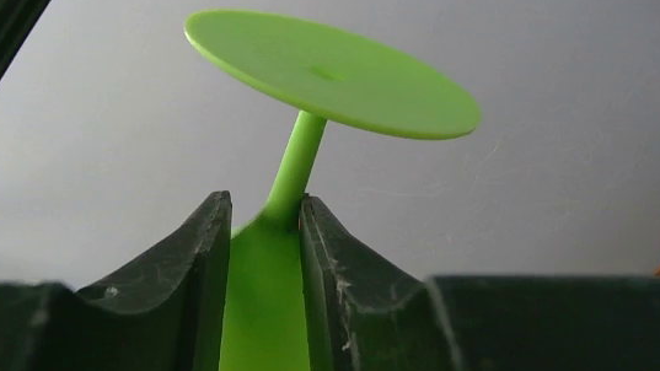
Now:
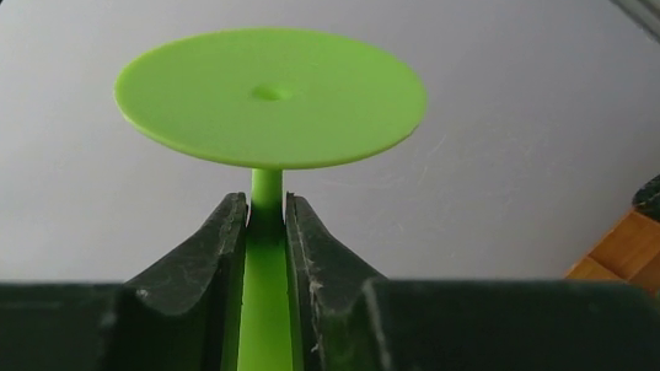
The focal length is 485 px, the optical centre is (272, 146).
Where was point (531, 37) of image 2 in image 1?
[592, 40]
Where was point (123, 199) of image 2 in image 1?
[162, 203]
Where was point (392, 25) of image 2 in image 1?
[442, 27]
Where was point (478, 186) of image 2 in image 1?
[531, 196]
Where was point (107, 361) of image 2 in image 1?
on the gripper
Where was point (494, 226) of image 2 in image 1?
[548, 239]
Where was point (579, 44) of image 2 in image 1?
[645, 47]
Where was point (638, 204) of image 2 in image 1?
out of view
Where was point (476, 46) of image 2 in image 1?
[531, 49]
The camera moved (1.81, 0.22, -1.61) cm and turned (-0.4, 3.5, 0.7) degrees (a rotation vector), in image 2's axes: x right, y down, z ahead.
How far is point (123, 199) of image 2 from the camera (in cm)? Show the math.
Match in image 1: (162, 203)
Lens distortion: small
Without the rotation = (162, 203) rotated by (0.4, -3.5, -0.7) degrees = (131, 202)
Disparity in x = 131 - 123 = 8 px, too small to triangulate
Depth by eye ≈ 75.8 cm
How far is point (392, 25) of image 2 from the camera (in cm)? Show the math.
Match in image 1: (442, 27)
Lens distortion: small
Without the rotation = (442, 27) rotated by (0.4, -3.5, -0.7) degrees = (408, 24)
Disparity in x = 408 - 392 = 16 px
Pixels from centre = 408 - 272 = 136 px
Depth = (focal length · move right - pixels from centre · move ahead) / disparity = (485 · 1.81 - 136 · (-1.61)) / 16 = (877.85 - (-218.96)) / 16 = 1096.81 / 16 = 68.6 cm
